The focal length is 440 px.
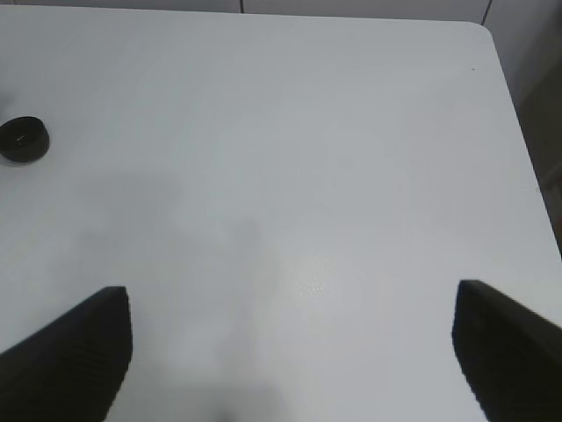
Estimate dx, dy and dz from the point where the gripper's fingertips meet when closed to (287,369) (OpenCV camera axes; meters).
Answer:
(0.005, 0.119, 0.261)

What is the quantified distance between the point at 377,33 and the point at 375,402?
0.556m

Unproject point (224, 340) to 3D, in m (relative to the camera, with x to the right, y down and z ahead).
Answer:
(-0.051, 0.129, 0.393)

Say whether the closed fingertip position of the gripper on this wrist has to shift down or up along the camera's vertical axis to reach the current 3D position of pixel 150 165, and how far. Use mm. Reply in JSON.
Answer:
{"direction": "up", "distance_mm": 66}

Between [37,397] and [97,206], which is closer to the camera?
[37,397]

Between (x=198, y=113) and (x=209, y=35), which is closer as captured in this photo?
(x=198, y=113)

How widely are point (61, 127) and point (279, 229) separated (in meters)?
0.303

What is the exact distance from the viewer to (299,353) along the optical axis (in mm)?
390

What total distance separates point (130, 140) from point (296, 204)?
0.219m

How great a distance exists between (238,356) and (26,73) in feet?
1.589

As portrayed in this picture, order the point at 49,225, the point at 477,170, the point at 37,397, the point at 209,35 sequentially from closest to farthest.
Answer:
1. the point at 37,397
2. the point at 49,225
3. the point at 477,170
4. the point at 209,35

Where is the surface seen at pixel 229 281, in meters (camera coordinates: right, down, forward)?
(-0.050, 0.084, 0.429)

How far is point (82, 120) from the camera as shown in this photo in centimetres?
55.2

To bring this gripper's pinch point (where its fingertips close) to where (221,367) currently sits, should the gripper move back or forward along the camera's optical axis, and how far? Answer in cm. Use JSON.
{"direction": "forward", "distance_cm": 25.9}

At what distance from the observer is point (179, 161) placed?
52.0 centimetres

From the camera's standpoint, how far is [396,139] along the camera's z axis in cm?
56.3

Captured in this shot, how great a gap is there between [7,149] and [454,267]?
1.642ft

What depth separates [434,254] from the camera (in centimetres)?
46.0

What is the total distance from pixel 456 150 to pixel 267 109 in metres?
0.247

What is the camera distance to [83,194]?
483 mm

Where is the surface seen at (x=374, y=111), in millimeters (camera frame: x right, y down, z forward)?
(126, -114, 595)

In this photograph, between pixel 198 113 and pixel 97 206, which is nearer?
pixel 97 206

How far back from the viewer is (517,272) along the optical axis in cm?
45.2

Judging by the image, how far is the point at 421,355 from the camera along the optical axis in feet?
1.297

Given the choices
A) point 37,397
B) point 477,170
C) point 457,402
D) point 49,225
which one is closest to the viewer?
point 37,397

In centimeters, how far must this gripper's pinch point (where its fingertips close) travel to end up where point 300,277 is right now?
31.9

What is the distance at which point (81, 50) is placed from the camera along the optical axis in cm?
63.8
